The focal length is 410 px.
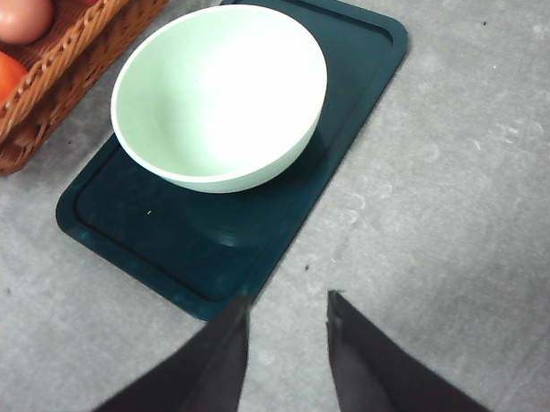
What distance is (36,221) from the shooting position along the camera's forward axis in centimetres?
30.2

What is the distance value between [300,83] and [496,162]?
0.465ft

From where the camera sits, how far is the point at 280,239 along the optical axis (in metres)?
0.26

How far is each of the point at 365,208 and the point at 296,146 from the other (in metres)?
0.07

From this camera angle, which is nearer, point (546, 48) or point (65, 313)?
point (65, 313)

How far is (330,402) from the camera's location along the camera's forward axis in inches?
8.99

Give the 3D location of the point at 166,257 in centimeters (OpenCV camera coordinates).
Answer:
(-7.2, 3.4, 27.3)

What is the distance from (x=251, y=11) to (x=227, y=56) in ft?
0.12

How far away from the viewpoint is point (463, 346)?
23.0 centimetres

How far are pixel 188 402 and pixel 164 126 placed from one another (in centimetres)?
24.1

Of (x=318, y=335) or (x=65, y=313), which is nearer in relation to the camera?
(x=318, y=335)

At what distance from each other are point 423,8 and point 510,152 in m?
0.14

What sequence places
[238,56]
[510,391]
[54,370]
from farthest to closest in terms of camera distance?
[238,56]
[54,370]
[510,391]

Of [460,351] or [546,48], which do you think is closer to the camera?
[460,351]

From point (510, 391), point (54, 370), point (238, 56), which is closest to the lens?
point (510, 391)

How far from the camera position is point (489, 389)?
219 mm

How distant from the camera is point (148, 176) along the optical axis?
30.2 centimetres

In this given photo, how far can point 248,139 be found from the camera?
11.65 inches

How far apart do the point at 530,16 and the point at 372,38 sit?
0.12 metres

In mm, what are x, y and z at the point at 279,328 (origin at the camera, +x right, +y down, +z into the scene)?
(3, 75, 248)

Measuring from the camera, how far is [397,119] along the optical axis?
294mm

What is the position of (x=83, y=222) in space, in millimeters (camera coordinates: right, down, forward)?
(-135, 11, 292)

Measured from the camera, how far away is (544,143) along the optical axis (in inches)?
10.66
